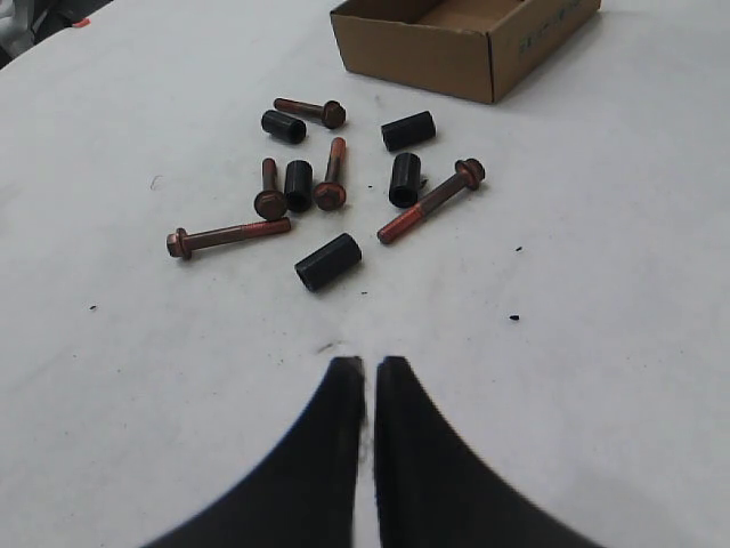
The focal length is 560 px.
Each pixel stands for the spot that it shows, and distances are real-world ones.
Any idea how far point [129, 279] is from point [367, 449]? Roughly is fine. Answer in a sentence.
That's roughly 20 centimetres.
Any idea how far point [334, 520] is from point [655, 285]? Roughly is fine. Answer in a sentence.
That's roughly 24 centimetres.
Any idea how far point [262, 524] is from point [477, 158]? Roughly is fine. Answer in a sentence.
That's roughly 32 centimetres.
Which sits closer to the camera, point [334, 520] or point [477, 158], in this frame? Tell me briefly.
Point [334, 520], I think.
